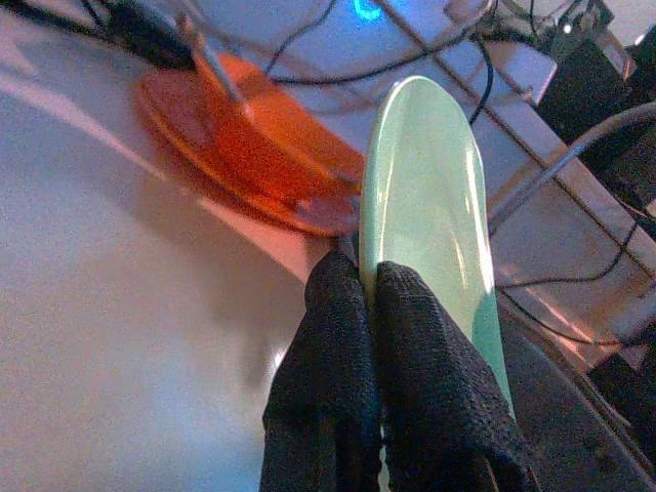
How far apart, point to point, are point (449, 466) and the orange plate @ (246, 155)? Answer in a sentence.
That's roughly 28.3 centimeters.
When you look at this picture and think about how far things are from the camera, which would you say is nearer, point (224, 191) or point (95, 273)? Tell me briefly.
Point (95, 273), by the look of it.
Please determine how far apart point (39, 144) and point (95, 273) are. Answer in a sentence.
It comes to 9.6 centimeters.
What's the z-distance of the orange plate @ (246, 155) from the camera? Answer in a sentence.
It's about 30.9 centimeters away.
camera to point (40, 334) distance pls
Tell me briefly.
Somewhere near 14.4 centimeters.
Need depth of point (449, 466) from the camera. Tell me briefly.
Roughly 5.6 centimeters.
Say the depth of point (39, 407). Tell me briefly.
Around 12.8 centimeters.
